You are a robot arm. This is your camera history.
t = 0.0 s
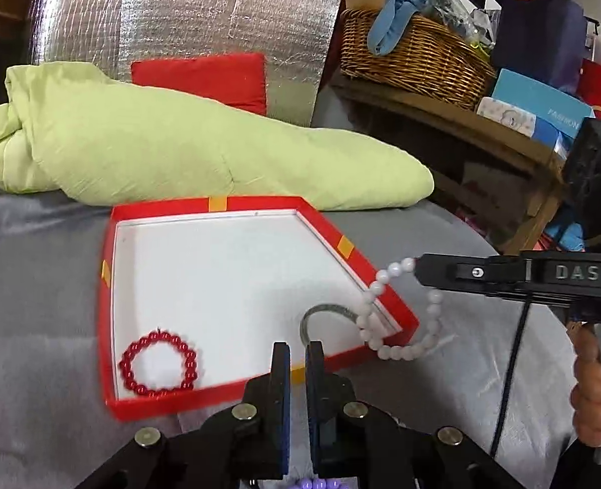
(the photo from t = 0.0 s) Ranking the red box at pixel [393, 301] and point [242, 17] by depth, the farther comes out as point [242, 17].
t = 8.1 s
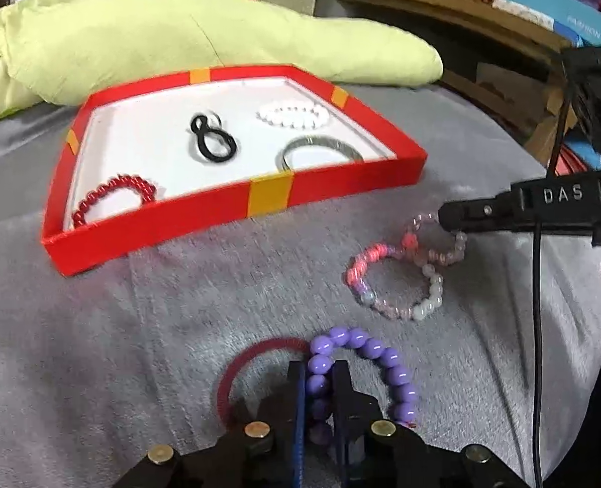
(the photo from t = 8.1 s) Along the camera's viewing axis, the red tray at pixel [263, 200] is 180 mm out.
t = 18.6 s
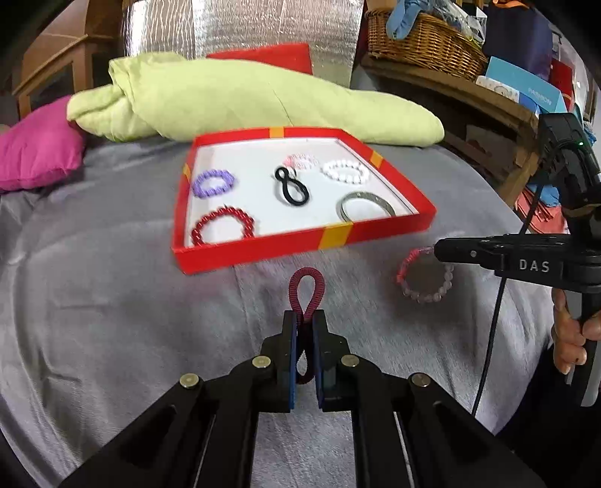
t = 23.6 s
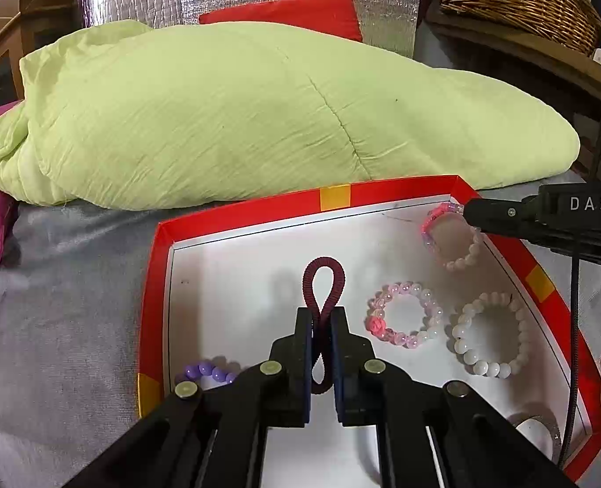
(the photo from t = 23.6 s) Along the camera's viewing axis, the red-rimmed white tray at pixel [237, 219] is 201 mm out.
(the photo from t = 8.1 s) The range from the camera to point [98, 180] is 199 mm.
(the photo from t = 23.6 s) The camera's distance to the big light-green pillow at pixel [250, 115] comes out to 179 mm.
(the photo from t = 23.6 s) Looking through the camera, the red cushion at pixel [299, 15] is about 499 mm away.
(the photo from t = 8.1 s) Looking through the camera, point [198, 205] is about 161 mm away.
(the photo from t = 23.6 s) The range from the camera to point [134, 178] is 185 mm.
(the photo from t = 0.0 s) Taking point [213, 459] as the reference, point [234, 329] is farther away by 195 mm.
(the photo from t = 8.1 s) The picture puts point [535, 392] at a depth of 119 mm.
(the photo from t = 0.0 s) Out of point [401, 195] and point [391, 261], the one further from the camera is point [401, 195].
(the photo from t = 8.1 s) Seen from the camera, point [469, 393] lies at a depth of 125 mm.
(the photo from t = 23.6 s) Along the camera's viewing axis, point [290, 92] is 177 mm out.
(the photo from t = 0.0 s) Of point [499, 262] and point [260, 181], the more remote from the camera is point [260, 181].
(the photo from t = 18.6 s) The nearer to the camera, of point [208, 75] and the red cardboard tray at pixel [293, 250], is the red cardboard tray at pixel [293, 250].
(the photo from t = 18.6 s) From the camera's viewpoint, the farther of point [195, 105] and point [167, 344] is point [195, 105].
